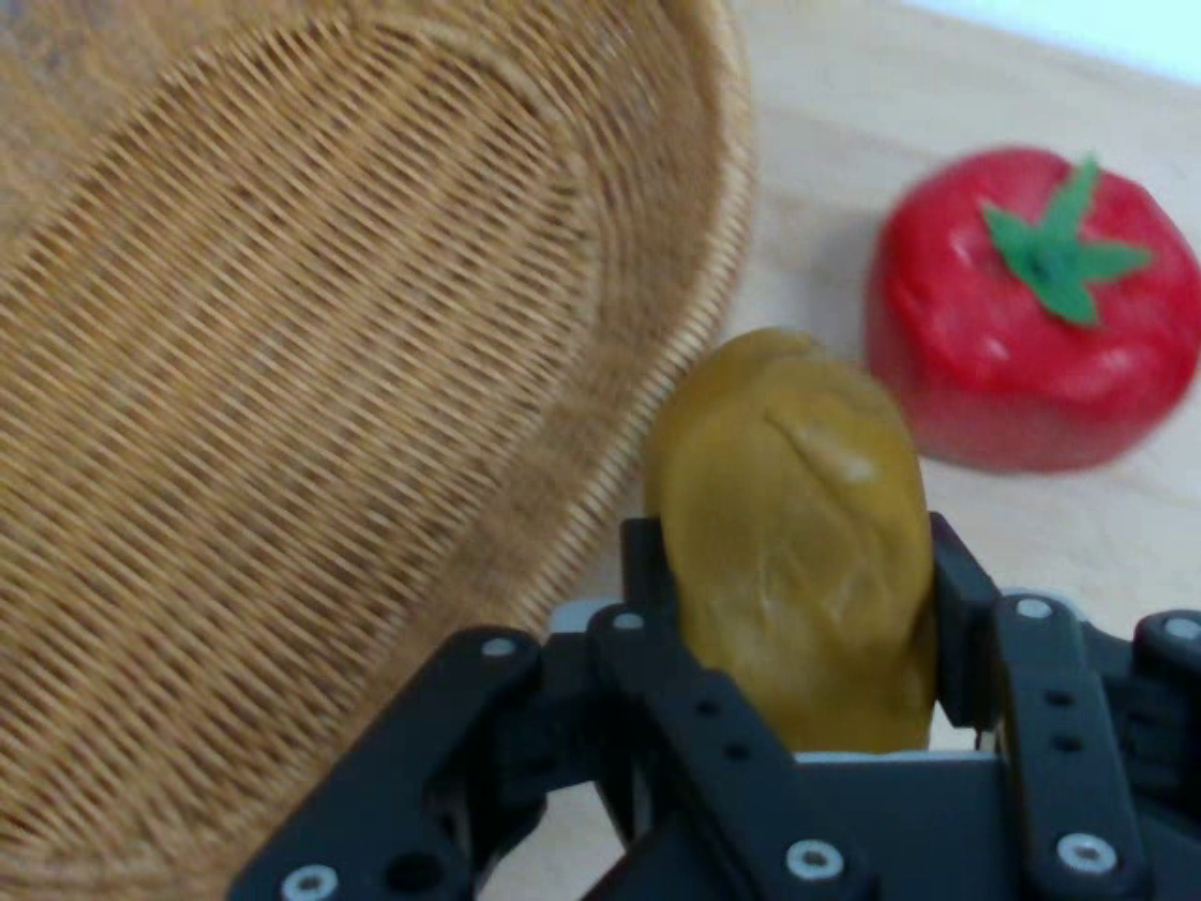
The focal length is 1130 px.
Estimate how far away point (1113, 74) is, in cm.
33.9
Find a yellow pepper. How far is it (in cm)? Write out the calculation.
Location: (796, 528)
Edges: (666, 554), (929, 532)
Size in pixels = sqrt((929 - 666)^2 + (554 - 532)^2) = 264 px
Actual size: about 3.9 cm
Distance from the camera = focal length * actual size / size in pixels = 1130 * 3.9 / 264 = 16.7 cm
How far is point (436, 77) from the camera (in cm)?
35.2
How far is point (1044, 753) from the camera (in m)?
0.109
